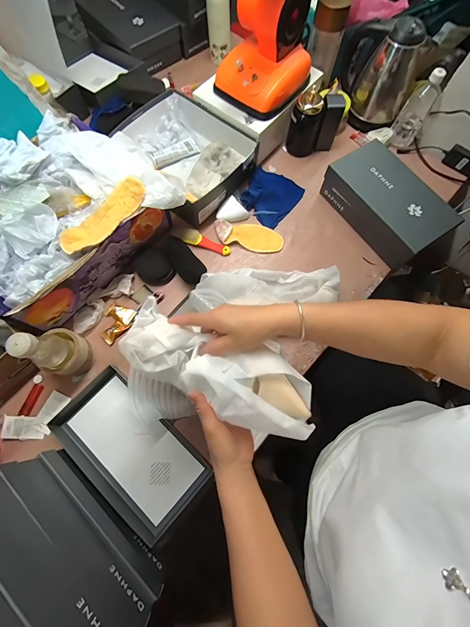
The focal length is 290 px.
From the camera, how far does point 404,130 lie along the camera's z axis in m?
0.81

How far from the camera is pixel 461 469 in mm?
219

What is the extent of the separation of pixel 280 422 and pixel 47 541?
1.133 ft

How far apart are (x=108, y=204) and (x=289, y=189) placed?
0.47 meters

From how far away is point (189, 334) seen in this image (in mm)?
406

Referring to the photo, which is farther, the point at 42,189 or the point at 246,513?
the point at 42,189

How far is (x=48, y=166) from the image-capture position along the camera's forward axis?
592 millimetres

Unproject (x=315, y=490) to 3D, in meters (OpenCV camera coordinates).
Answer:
(0.115, 0.253, 0.408)

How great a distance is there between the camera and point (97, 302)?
2.191ft

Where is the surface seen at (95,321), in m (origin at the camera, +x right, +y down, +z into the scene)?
(-0.318, 0.019, 0.654)

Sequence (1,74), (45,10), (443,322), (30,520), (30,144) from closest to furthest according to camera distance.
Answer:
(443,322) < (30,520) < (1,74) < (30,144) < (45,10)

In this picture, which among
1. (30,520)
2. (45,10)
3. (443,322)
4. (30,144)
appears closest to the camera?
(443,322)

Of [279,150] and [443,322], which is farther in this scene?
[279,150]

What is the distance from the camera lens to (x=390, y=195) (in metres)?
0.67

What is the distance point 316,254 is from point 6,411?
79.0 centimetres

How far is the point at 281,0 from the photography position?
578 mm

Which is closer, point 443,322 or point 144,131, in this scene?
point 443,322

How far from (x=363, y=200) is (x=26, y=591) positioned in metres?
0.85

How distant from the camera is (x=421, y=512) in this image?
0.23m

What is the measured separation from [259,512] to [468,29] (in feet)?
3.85

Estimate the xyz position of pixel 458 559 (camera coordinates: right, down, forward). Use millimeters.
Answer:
(151, 166, 193)

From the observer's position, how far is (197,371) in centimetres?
35.4

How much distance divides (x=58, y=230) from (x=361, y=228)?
69.3cm
